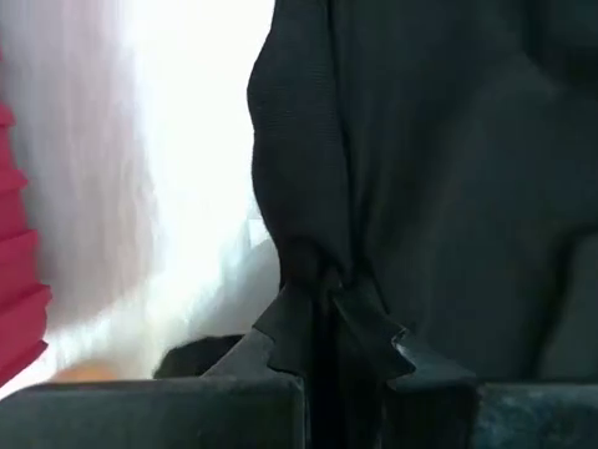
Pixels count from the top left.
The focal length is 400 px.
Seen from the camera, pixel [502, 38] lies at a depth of 187 mm.
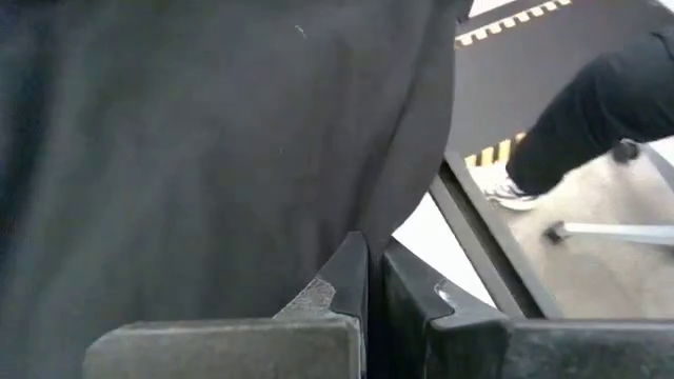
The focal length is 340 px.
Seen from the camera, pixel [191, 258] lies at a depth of 140 mm.
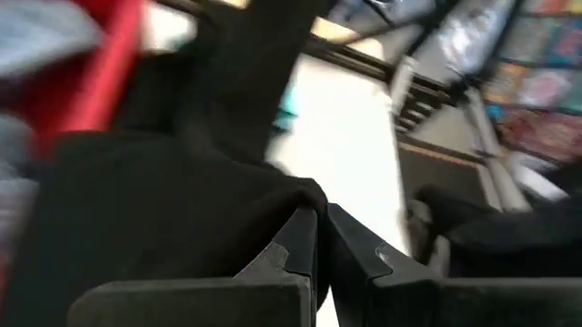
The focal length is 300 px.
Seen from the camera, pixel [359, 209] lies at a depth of 667 mm.
